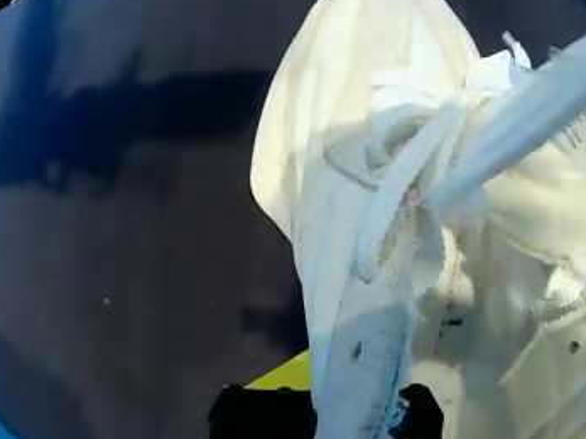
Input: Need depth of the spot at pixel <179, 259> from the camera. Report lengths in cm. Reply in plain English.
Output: The spot at pixel <179, 259> lies at roughly 25.0 cm from the camera.
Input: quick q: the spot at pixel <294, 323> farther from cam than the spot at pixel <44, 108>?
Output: no
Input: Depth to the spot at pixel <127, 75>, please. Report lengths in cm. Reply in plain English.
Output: The estimated depth of the spot at pixel <127, 75> from the camera is 28.7 cm.
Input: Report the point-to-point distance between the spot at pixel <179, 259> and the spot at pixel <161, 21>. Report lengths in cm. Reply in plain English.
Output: Measured in 3D, the distance from the spot at pixel <179, 259> to the spot at pixel <161, 21> is 22.2 cm.
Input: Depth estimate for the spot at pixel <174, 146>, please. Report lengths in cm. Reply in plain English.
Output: The camera sees the spot at pixel <174, 146> at a depth of 26.2 cm.
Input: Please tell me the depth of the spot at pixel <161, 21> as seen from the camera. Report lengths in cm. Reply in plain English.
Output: The range from the camera to the spot at pixel <161, 21> is 28.5 cm.
